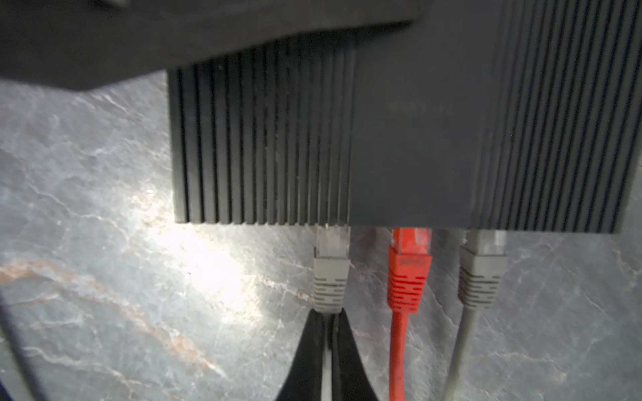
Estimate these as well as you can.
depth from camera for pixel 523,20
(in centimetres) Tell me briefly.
6.1 cm.
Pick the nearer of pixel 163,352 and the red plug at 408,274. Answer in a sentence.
The closer one is the red plug at 408,274.
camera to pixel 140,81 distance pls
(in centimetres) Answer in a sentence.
I'd say 8.4 cm.
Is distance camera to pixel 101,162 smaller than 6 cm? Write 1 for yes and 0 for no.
0
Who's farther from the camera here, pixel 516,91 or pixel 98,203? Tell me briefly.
Pixel 98,203.
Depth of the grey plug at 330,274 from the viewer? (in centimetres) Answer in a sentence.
It's about 8.1 cm away.
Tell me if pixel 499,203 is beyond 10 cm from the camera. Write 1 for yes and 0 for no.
0
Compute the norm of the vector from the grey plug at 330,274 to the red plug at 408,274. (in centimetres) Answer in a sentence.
They're about 2.8 cm apart.
